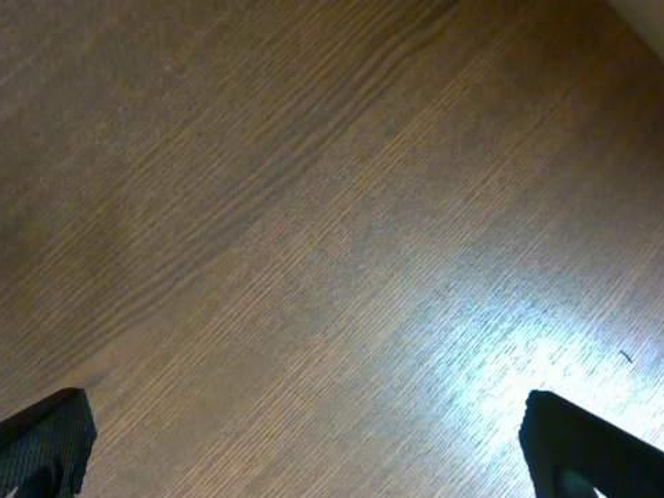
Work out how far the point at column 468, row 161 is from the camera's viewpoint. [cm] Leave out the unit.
27.2
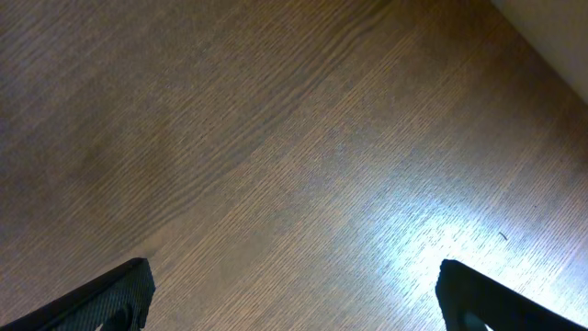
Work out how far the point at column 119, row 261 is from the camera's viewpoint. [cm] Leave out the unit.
23.3
